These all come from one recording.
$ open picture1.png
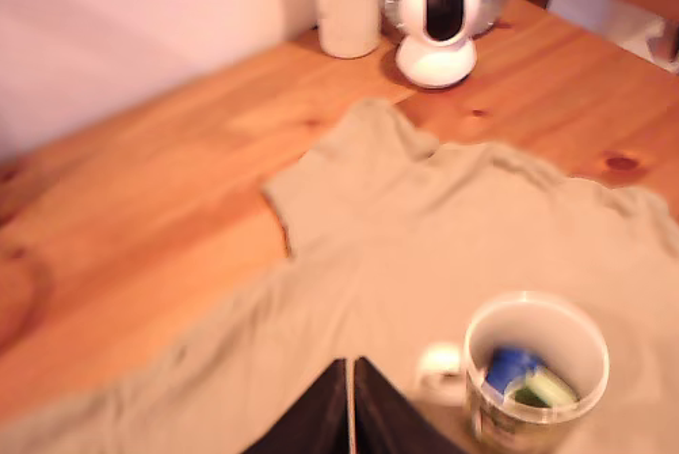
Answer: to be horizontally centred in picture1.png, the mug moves left.
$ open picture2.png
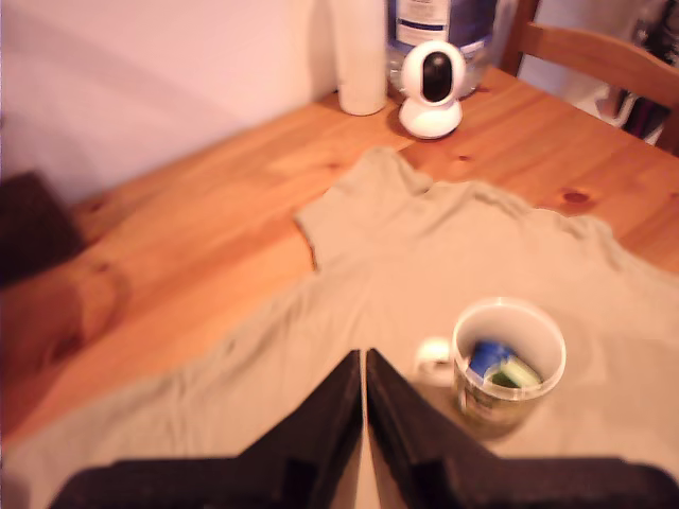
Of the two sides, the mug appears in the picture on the right.
